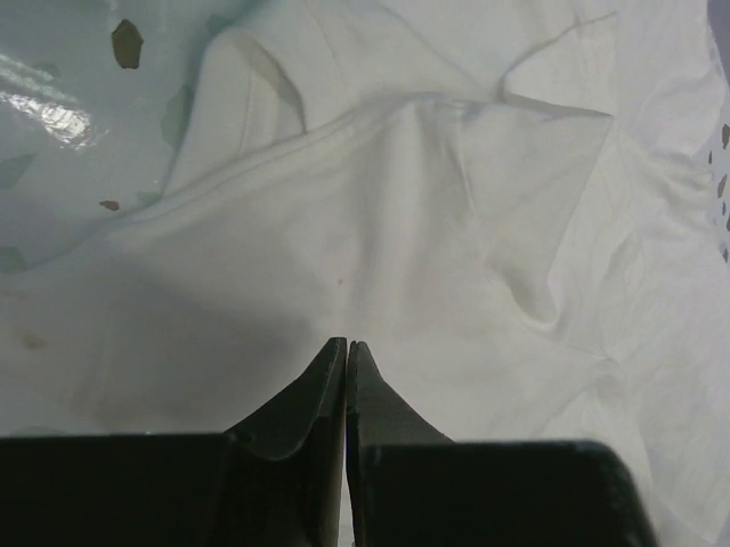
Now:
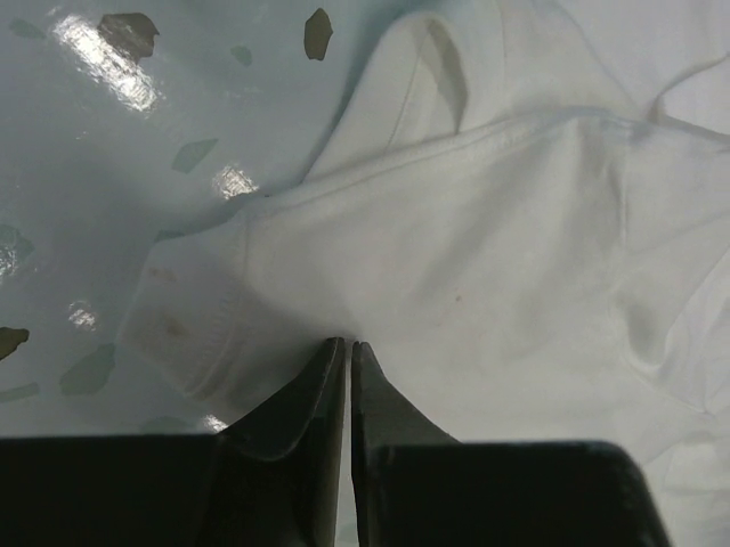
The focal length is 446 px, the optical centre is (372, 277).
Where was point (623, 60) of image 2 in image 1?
[459, 45]
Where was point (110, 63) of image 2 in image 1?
out of view
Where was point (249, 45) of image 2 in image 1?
[53, 59]
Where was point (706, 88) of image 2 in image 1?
[549, 65]
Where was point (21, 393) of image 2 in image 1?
out of view
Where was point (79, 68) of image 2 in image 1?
out of view
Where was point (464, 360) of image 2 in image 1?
hidden
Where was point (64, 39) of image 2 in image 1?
out of view
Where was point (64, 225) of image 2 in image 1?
out of view
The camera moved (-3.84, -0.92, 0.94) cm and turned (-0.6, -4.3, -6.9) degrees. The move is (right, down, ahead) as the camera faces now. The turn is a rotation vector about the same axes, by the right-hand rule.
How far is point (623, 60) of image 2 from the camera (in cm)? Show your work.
In image 1: (459, 45)
Lens distortion: small
Without the rotation = (459, 45) rotated by (0.6, 4.3, 6.9) degrees = (523, 49)
Parallax in x = 523 - 623 = -100 px
Pixels from centre = 523 - 372 = 151 px
Depth = (focal length × move right - pixels from centre × move ahead) / parallax = (446 × (-3.84) - 151 × 0.94) / (-100) = (-1712.64 - 141.94) / (-100) = -1854.58 / (-100) = 18.5 cm
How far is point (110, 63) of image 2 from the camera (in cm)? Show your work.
In image 1: out of view, so can't triangulate
Estimated depth ≈ 10.6 cm
